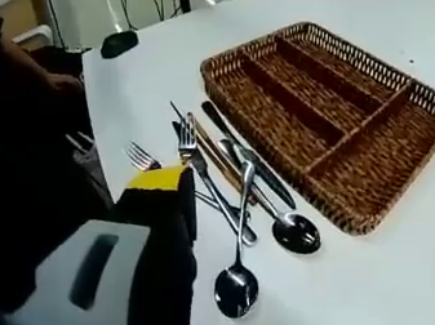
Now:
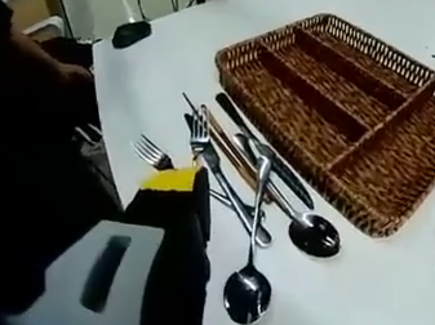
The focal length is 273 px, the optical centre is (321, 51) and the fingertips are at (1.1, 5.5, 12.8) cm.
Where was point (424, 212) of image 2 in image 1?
[398, 211]
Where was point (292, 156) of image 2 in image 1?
[273, 160]
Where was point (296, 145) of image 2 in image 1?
[276, 149]
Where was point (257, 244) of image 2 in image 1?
[243, 243]
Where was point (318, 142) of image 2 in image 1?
[298, 146]
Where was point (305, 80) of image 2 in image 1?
[285, 87]
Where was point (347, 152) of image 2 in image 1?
[325, 156]
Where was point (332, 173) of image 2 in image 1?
[311, 175]
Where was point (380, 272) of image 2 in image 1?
[359, 268]
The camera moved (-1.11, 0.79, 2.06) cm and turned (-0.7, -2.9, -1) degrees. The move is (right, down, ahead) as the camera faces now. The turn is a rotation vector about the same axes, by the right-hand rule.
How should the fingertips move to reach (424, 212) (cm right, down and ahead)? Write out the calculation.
In image 1: (398, 211)
Lens distortion: too large to triangulate
Depth by eye ≈ 26.7 cm
Right of the camera ≈ 12.2 cm
Down from the camera ≈ 19.2 cm
From the fingertips = (right, down, depth) - fingertips = (12.2, 19.2, 26.7) - (1.1, 5.5, 12.8) = (11.1, 13.7, 13.9) cm
Between the fingers? no
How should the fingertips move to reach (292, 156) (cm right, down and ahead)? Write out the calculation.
In image 1: (273, 160)
Lens distortion: small
Corrected for the turn = (273, 160) rotated by (0.7, 2.9, 1) degrees = (285, 155)
Shift in x = 285 - 292 = -7 px, too small to triangulate
Depth by eye ≈ 30.5 cm
Right of the camera ≈ -3.5 cm
Down from the camera ≈ 12.5 cm
From the fingertips = (right, down, depth) - fingertips = (-3.5, 12.5, 30.5) - (1.1, 5.5, 12.8) = (-4.6, 7.0, 17.7) cm
Between the fingers? no
